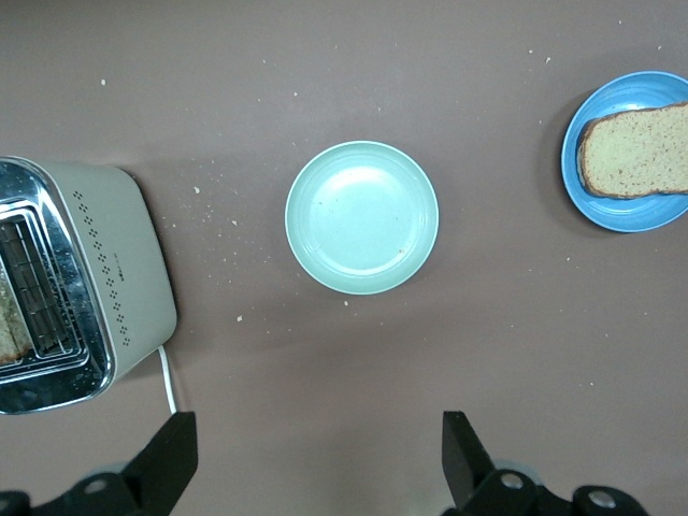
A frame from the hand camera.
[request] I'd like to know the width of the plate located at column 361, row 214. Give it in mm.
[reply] Best guess: 198 mm.
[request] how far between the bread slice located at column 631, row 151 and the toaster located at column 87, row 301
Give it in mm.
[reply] Roughly 651 mm.
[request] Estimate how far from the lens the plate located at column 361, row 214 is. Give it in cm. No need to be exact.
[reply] Approximately 56 cm.
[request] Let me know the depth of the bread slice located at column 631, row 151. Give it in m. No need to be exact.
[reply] About 0.53 m.
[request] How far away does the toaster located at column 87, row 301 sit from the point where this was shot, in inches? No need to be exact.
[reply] The depth is 16 in.
